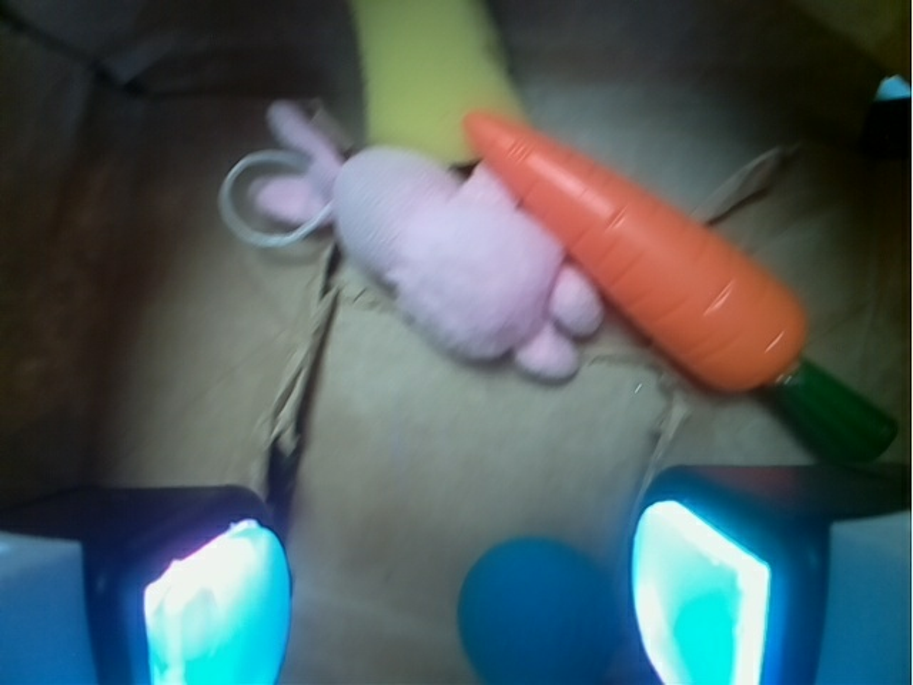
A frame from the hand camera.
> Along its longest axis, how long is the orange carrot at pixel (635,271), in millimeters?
95
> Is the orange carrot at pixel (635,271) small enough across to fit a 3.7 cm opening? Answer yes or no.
yes
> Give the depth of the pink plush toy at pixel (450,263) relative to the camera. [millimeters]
112
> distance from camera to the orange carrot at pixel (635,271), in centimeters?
10.7
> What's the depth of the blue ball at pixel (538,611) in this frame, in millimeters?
111
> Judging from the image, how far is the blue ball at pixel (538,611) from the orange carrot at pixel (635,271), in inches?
3.3
